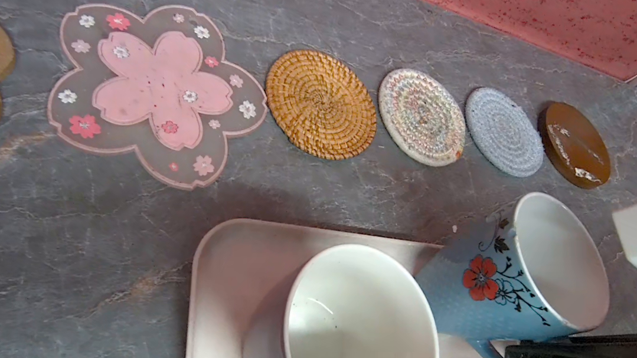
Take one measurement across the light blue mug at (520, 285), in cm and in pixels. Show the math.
Physical size ≈ 10.4 cm
Opposite edges: (465, 337), (584, 226)
Size in the image = √((584 - 465)² + (337 - 226)²) = 163 px
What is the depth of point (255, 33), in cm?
36.0
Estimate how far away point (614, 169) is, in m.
0.526
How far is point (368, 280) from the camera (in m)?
0.227
